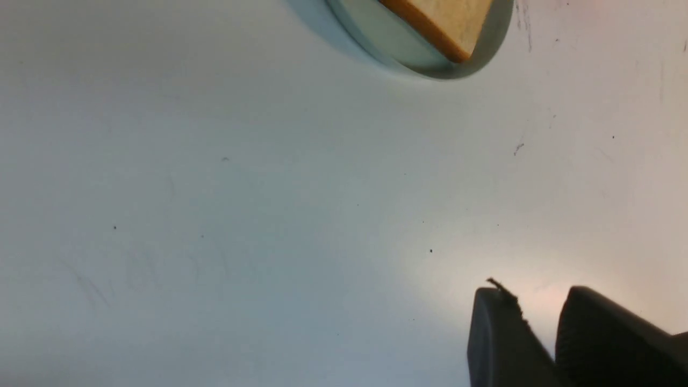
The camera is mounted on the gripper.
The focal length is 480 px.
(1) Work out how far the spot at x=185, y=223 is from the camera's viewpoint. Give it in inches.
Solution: 8.9
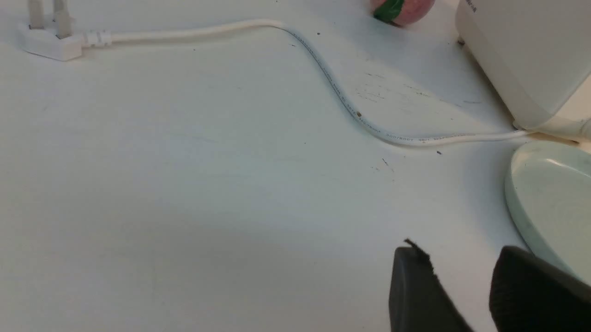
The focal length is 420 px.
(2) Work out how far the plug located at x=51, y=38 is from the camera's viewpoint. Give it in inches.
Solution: 10.9
